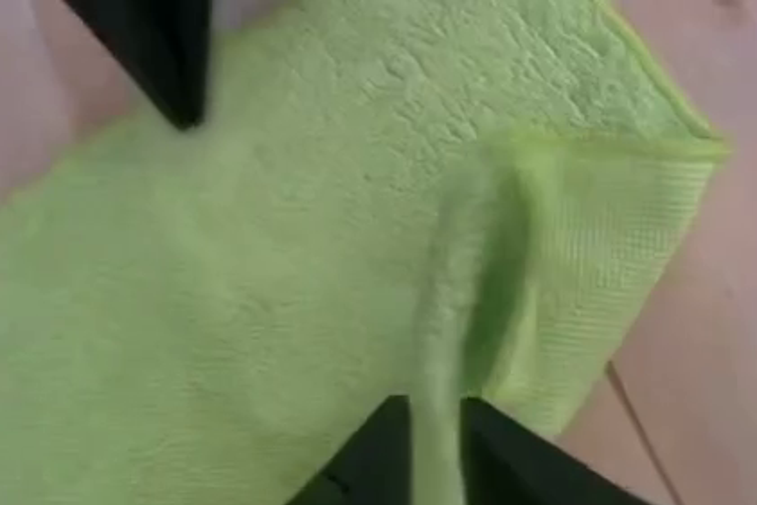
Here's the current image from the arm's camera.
The side-to-side move that centers the gripper on the lime green towel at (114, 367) is 10.5 centimetres to the left.
Projected onto the approach axis, the distance from the fingertips to the lime green towel comes to 8.4 centimetres.
